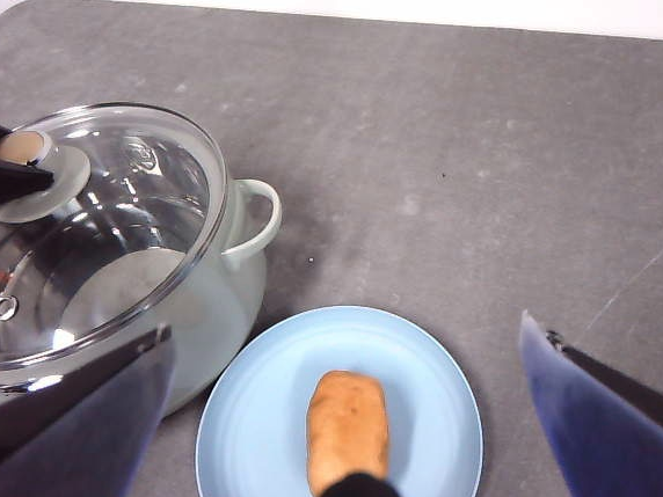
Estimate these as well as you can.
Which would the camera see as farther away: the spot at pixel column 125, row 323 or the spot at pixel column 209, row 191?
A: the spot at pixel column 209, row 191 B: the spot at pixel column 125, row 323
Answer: A
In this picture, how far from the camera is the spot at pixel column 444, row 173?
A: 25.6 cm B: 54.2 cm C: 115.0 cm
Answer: B
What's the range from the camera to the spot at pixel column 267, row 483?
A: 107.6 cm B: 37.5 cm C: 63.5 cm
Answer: B
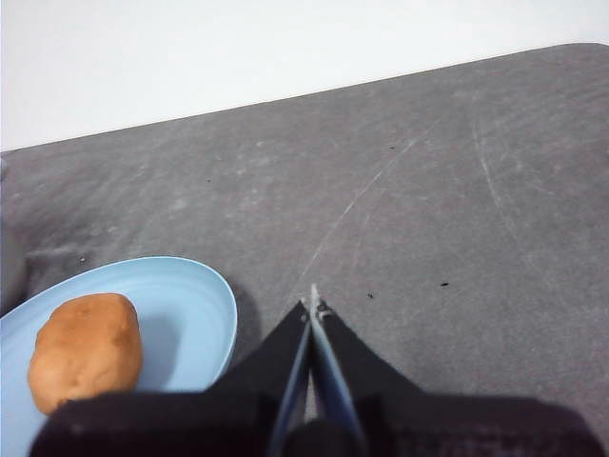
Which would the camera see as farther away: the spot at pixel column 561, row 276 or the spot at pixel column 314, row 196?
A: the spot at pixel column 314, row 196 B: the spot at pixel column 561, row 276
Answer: A
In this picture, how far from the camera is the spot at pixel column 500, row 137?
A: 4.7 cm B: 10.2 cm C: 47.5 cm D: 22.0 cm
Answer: C
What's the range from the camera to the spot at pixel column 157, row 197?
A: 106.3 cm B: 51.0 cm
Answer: B
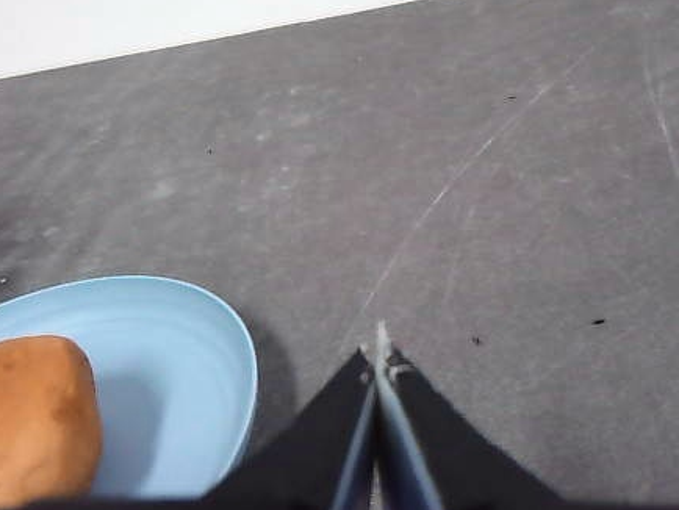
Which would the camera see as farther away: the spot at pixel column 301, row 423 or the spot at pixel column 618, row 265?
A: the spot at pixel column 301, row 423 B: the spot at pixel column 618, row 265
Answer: B
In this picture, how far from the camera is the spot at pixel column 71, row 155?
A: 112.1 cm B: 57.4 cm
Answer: B
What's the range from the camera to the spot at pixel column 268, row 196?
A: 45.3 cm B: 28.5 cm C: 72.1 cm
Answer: A
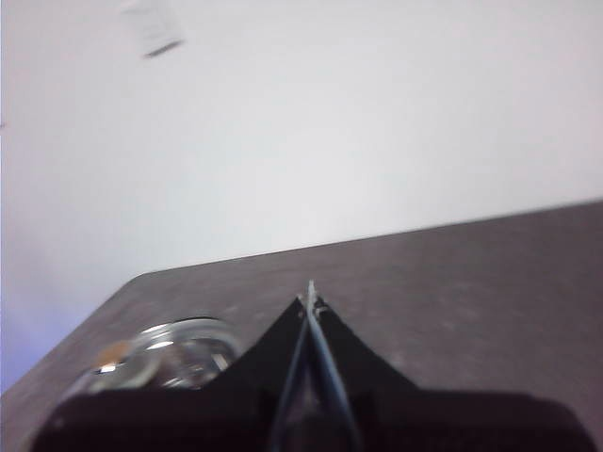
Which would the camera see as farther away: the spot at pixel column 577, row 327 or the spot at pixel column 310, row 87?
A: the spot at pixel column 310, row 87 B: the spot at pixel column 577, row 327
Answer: A
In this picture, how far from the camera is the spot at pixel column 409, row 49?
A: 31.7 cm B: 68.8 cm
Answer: B
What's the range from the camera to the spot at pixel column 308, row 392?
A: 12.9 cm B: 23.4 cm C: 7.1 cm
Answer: A
